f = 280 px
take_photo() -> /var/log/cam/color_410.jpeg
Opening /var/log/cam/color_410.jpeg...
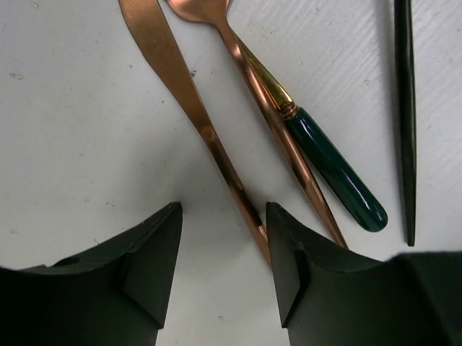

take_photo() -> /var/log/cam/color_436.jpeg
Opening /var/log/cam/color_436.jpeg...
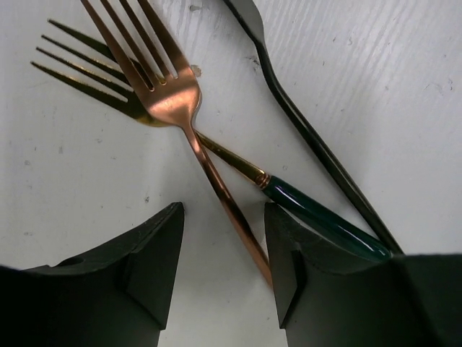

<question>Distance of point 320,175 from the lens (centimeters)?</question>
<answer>14.1</answer>
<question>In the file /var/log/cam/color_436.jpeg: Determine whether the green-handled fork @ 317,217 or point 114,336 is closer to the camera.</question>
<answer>point 114,336</answer>
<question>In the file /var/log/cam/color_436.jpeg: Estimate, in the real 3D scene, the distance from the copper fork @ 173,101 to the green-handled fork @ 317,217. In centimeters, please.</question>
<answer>9.0</answer>
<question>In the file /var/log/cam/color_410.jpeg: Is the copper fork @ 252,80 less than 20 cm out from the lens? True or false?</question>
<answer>True.</answer>
